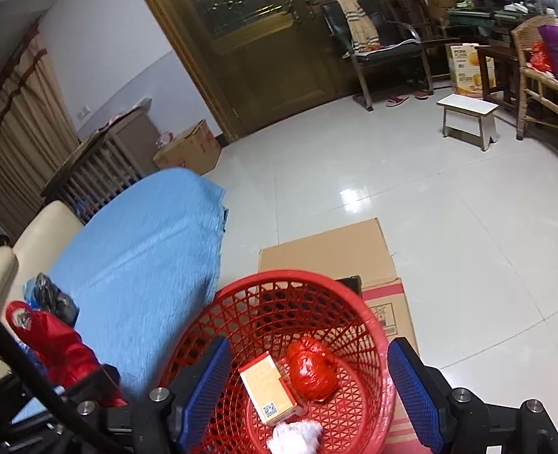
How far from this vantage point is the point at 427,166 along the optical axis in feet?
3.84

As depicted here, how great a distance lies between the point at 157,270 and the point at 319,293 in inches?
7.46

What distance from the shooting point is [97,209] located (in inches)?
83.77

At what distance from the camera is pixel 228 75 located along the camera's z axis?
7.217ft

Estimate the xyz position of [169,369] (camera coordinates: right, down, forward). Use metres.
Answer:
(-0.117, 0.142, 0.240)

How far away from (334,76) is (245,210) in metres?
1.63

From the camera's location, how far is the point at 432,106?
1.60 m

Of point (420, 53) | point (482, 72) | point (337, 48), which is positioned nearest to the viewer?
point (482, 72)

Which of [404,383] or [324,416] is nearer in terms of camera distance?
[404,383]

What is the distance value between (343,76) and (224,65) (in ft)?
3.52

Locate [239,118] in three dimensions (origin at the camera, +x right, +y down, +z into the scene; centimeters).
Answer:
(-39.3, -104.4, 248.4)

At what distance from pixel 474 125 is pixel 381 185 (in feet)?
2.01

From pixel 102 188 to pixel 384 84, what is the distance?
265.3 centimetres

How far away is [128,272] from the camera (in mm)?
338

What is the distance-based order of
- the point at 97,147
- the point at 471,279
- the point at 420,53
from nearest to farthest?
the point at 471,279
the point at 420,53
the point at 97,147

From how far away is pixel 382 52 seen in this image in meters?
1.51

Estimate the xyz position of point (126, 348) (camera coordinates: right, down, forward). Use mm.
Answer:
(-158, 115, 226)

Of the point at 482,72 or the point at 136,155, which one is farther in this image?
the point at 136,155

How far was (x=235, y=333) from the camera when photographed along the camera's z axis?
12.11 inches

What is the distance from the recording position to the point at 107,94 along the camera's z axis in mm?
2080

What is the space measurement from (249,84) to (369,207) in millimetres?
1806

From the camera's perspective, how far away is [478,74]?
1336mm

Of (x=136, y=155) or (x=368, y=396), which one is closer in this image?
(x=368, y=396)
